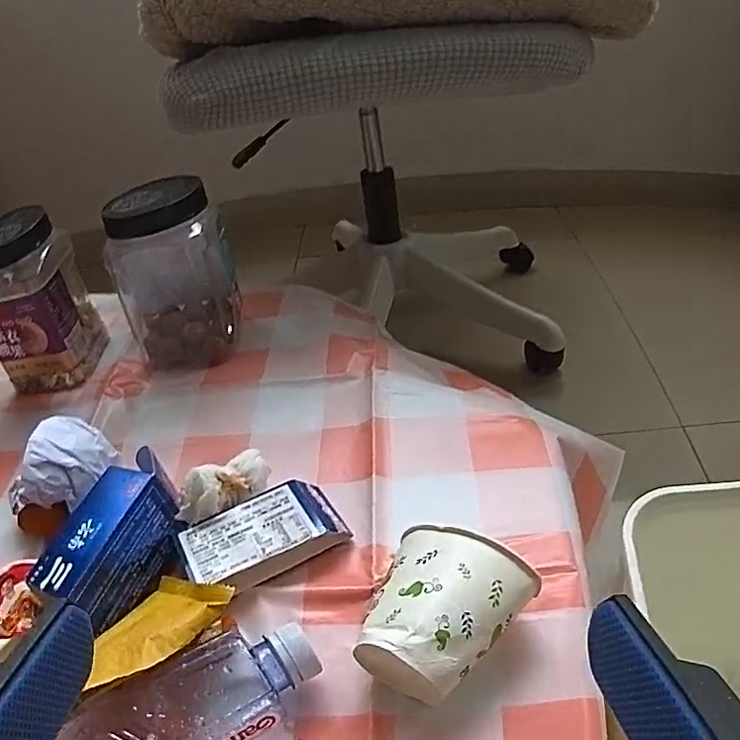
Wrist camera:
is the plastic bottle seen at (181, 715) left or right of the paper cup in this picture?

Left

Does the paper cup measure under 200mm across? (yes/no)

Yes

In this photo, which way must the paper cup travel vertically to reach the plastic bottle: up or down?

Down

